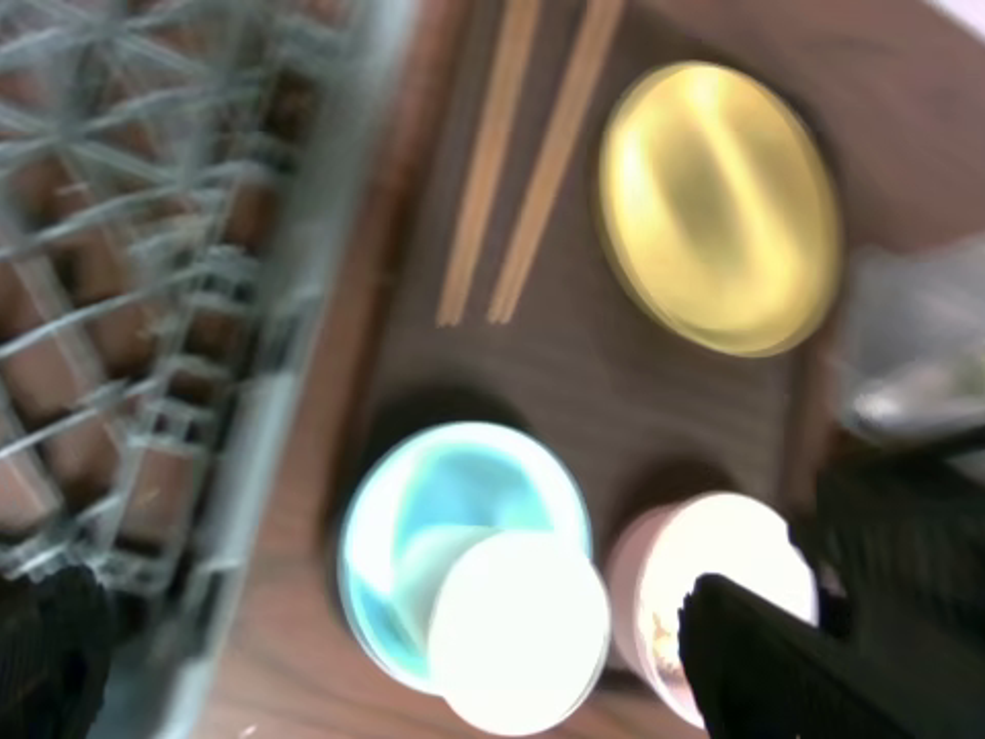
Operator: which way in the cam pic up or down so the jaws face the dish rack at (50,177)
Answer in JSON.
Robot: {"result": "up"}
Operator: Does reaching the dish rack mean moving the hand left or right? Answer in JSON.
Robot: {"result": "left"}
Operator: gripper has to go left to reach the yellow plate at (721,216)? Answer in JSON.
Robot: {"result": false}
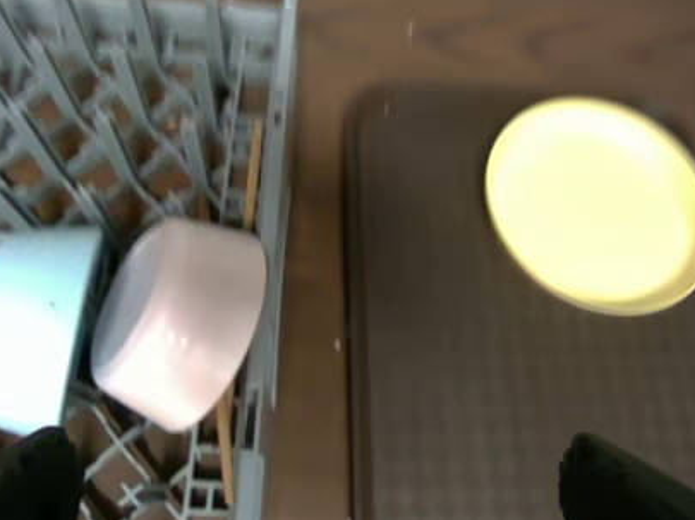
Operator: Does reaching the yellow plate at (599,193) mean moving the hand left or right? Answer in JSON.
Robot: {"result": "right"}
